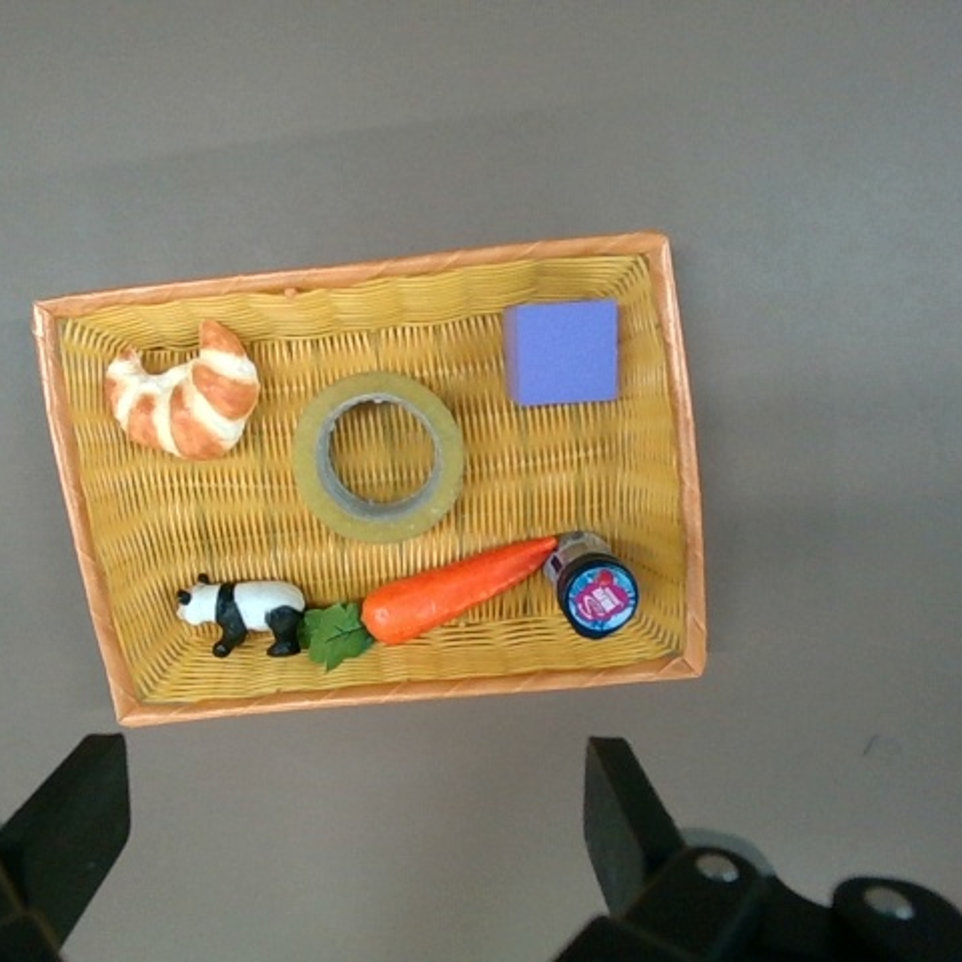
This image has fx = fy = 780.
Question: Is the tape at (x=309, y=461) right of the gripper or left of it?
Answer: left

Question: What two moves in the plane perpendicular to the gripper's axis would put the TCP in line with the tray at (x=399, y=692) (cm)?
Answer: 0.6 centimeters right, then 10.0 centimeters down

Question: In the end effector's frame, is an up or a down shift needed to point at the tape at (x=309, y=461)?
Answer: up

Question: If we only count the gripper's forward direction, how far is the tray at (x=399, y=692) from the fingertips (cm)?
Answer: 33.5 centimeters

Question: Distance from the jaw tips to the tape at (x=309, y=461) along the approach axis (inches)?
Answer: 13.4 inches

